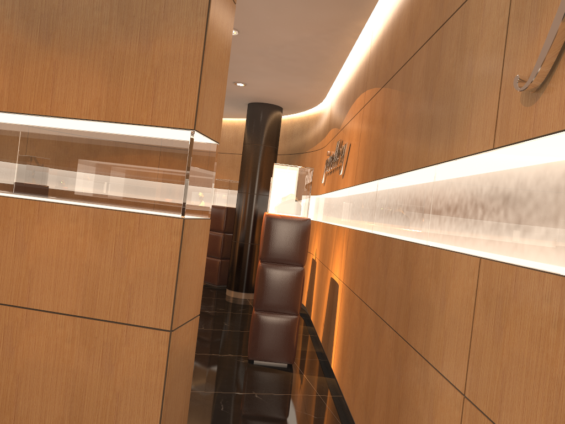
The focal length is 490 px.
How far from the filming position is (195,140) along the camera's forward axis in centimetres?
224

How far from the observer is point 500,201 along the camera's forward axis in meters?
1.71

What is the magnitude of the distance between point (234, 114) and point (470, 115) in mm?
7880

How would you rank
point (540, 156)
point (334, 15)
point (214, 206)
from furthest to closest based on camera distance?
point (214, 206) > point (334, 15) > point (540, 156)

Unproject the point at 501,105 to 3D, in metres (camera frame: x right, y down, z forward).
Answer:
(0.80, -0.39, 1.78)

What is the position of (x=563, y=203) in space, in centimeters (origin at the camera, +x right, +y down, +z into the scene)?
(78, -2, 135)

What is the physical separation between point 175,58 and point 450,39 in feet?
4.38

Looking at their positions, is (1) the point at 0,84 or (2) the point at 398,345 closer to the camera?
(1) the point at 0,84

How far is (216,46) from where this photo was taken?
2364 millimetres

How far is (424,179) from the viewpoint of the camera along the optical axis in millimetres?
2585

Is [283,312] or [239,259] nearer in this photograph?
[283,312]

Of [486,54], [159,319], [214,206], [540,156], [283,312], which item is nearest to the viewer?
[540,156]

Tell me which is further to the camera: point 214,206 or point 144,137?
point 214,206

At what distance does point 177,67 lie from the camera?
2235 millimetres

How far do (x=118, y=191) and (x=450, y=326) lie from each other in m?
1.58

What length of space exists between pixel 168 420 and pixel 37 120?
1.56 metres

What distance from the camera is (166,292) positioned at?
87.5 inches

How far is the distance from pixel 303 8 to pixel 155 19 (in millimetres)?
2328

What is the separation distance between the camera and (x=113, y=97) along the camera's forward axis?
2278mm

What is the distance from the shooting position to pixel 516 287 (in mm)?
1534

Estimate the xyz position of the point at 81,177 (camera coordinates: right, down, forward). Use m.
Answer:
(-0.94, -0.16, 2.30)

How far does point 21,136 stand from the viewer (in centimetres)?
235

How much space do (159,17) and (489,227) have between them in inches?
66.7
